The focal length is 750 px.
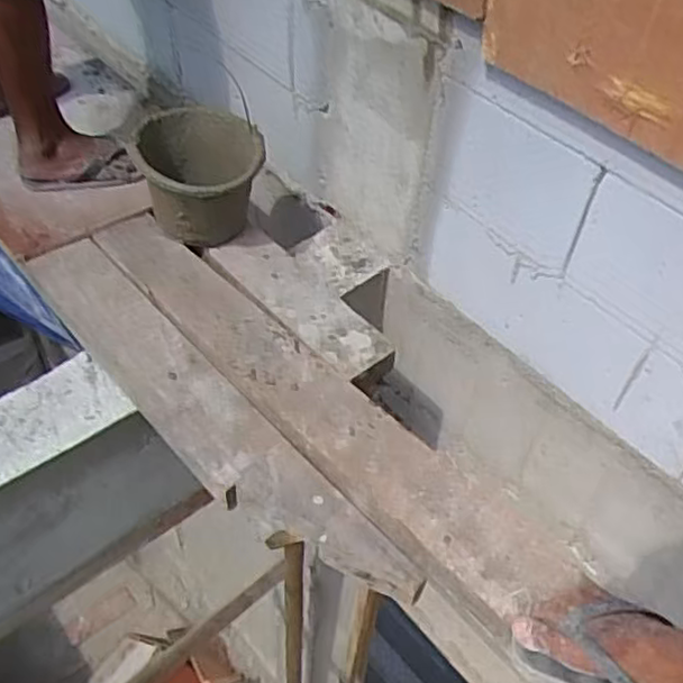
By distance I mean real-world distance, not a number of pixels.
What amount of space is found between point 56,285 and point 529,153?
750 mm

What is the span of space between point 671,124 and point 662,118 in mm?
12

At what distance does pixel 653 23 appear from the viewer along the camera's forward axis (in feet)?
2.622

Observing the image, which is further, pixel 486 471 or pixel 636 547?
pixel 486 471

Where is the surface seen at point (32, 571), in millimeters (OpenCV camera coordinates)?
(-495, 368, 1210)

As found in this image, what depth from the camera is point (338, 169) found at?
1357 millimetres

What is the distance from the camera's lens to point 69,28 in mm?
1865

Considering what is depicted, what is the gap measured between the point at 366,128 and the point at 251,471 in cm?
60.3

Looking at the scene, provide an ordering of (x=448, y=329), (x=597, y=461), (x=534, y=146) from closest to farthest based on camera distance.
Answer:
(x=534, y=146)
(x=597, y=461)
(x=448, y=329)

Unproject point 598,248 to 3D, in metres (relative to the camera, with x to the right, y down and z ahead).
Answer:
(0.349, -0.126, 1.013)

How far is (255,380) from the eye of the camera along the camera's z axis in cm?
106.5

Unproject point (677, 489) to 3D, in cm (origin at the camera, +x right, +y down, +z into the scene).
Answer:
(49.4, 21.7, 108.8)

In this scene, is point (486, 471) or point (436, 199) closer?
point (436, 199)

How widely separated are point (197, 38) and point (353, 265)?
559mm

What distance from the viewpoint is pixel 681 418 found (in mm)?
1018

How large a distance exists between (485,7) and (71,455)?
0.835 meters

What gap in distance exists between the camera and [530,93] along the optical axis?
95.8cm

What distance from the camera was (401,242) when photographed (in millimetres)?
1312

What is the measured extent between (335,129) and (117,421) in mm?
617

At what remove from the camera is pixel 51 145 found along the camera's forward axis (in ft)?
4.274

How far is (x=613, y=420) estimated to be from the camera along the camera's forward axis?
1117mm

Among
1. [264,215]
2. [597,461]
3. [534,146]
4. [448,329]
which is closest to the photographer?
[534,146]

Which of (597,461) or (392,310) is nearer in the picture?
(597,461)
